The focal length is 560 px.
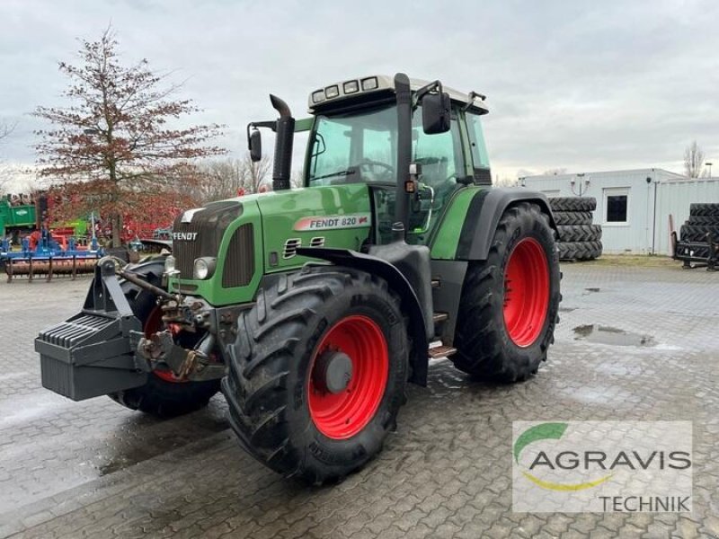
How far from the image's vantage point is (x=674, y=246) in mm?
16578

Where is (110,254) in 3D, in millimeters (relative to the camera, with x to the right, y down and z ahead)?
(-1727, -103, 3895)

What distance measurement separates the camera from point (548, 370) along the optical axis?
5590mm

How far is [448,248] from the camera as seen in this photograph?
4.59 metres

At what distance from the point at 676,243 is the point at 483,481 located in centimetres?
1581

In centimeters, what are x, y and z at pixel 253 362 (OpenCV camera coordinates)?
(-55, 48, 292)

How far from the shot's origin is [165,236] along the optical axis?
78.9 ft

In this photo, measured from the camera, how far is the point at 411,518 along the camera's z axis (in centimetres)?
295

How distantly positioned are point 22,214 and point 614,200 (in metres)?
25.8

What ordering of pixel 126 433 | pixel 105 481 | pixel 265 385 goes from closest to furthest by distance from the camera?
pixel 265 385 < pixel 105 481 < pixel 126 433

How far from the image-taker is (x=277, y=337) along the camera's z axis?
2.96m

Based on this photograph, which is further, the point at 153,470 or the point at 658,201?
the point at 658,201

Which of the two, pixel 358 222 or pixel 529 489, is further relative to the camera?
pixel 358 222

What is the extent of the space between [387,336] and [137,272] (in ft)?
6.62

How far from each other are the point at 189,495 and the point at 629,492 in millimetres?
2522

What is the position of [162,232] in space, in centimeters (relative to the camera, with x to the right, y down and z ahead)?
(-771, -146, 2200)

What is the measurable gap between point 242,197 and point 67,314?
709 cm

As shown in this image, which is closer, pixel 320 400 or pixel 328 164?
pixel 320 400

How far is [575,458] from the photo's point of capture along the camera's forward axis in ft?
11.8

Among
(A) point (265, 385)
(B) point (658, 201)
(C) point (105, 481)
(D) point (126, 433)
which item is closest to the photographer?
(A) point (265, 385)

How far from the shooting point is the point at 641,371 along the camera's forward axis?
5504mm

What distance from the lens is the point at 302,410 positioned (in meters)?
3.06

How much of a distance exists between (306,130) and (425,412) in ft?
8.60
